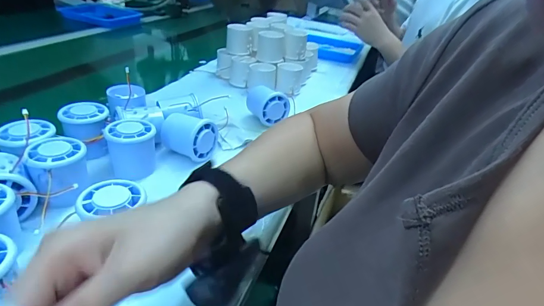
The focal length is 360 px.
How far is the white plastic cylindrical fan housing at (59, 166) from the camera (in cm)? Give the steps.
Opposite edges: (57, 136), (57, 207)
Physical span ≈ 7.5 cm
Span in the image = 207 - 136 = 71 px
Distance from the camera = focal length * physical span / span in the image = 360 * 7.5 / 71 = 38.0 cm
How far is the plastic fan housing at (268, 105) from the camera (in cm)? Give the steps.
Opposite edges: (246, 105), (290, 105)
Physical span ≈ 7.4 cm
Span in the image = 290 - 246 = 44 px
Distance from the camera = focal length * physical span / span in the image = 360 * 7.4 / 44 = 60.5 cm
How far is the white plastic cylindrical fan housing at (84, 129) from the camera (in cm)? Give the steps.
Opposite edges: (87, 101), (87, 159)
Physical span ≈ 7.4 cm
Span in the image = 159 - 101 = 58 px
Distance from the camera = focal length * physical span / span in the image = 360 * 7.4 / 58 = 45.9 cm
